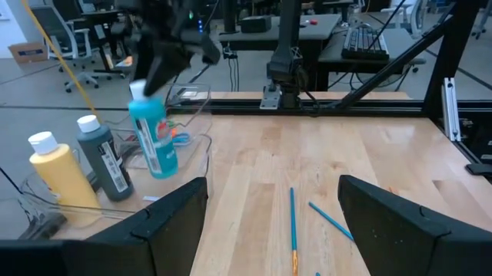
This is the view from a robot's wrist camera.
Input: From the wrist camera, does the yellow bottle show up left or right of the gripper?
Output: left
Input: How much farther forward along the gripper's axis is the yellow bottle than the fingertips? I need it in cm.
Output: 21.8 centimeters
